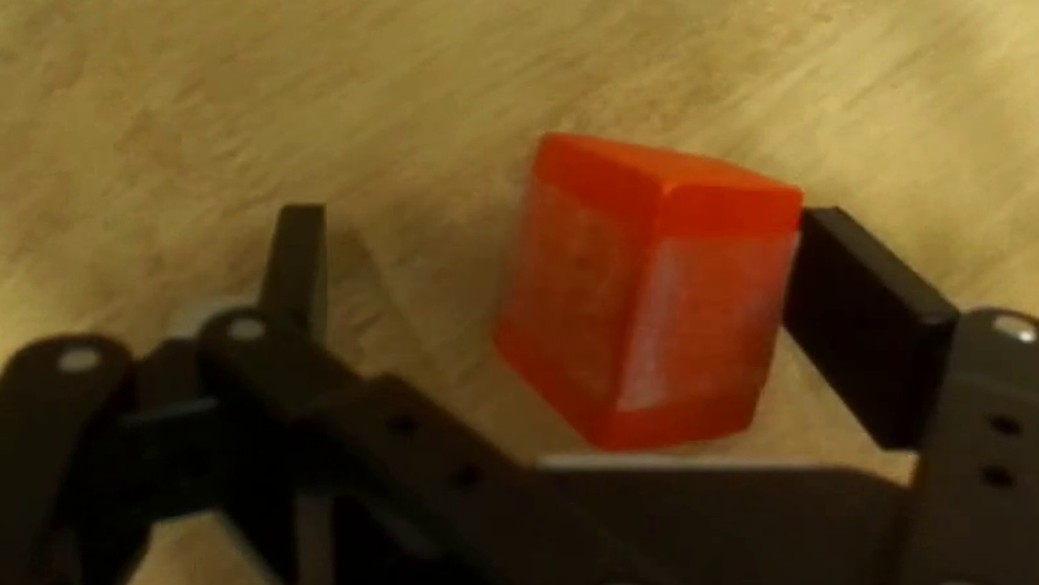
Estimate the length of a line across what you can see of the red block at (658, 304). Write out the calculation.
Actual size ≈ 4.3 cm
Edges: (508, 270), (777, 331)
Apparent size = √((777 − 508)² + (331 − 270)²) = 276 px
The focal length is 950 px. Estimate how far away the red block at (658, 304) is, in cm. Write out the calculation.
Distance from the camera = focal length × actual size ÷ apparent size = 950 × 4.3 ÷ 276 = 14.8 cm
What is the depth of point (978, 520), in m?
0.08
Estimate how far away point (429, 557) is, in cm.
7.9
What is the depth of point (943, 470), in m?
0.09
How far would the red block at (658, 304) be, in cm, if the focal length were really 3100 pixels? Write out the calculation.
Distance from the camera = focal length × actual size ÷ apparent size = 3100 × 4.3 ÷ 276 = 48.3 cm
